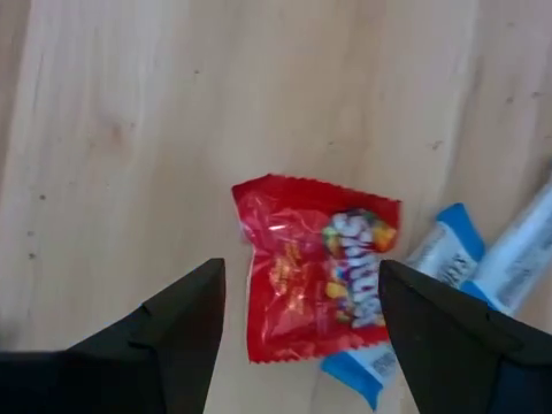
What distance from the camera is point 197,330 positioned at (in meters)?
0.08

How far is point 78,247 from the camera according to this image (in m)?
0.13

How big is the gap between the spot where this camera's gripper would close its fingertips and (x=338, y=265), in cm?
2.8

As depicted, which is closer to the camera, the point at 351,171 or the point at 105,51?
the point at 105,51

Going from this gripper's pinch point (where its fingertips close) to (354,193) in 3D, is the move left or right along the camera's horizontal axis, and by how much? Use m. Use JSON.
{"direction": "right", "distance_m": 0.019}

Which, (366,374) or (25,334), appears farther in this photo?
(366,374)

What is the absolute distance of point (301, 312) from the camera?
0.464ft

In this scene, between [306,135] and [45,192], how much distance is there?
0.330ft

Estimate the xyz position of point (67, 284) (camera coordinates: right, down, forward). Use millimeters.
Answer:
(-76, 28, 134)

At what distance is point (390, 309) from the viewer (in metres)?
0.10

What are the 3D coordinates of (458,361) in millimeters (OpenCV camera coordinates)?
(34, 29, 70)

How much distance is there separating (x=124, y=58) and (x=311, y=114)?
0.243ft

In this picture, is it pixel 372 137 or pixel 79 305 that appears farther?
pixel 372 137

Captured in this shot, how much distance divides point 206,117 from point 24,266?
0.09m

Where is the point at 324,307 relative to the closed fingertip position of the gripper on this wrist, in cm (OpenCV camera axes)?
(1.0, 1.8, 3.0)

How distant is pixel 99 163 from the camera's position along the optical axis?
135 mm

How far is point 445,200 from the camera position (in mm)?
173

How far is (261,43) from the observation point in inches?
5.79

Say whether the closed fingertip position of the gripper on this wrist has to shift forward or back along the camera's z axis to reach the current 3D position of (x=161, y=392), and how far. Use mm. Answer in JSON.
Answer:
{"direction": "back", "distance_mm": 51}

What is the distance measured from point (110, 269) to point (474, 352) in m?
0.12

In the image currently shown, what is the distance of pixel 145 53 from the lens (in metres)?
0.14

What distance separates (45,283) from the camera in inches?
5.20

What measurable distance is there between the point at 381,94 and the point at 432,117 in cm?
2.8

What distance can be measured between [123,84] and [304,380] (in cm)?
14.0

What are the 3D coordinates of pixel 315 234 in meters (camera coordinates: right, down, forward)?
(0.014, 0.010, 0.133)
